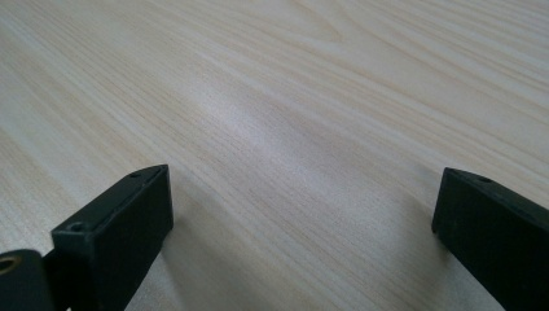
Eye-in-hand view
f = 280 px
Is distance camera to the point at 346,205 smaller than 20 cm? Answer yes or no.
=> yes
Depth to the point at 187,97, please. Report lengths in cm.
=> The depth of the point at 187,97 is 12.5 cm.
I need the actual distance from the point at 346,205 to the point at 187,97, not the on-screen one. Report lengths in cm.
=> A string stretched from the point at 346,205 to the point at 187,97 would measure 8.1 cm.
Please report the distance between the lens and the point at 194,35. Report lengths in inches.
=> The range from the camera to the point at 194,35 is 5.6 in.
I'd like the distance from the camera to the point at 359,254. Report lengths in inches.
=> The point at 359,254 has a depth from the camera of 3.7 in.
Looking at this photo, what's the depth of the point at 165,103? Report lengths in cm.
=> In camera coordinates, the point at 165,103 has a depth of 12.4 cm.
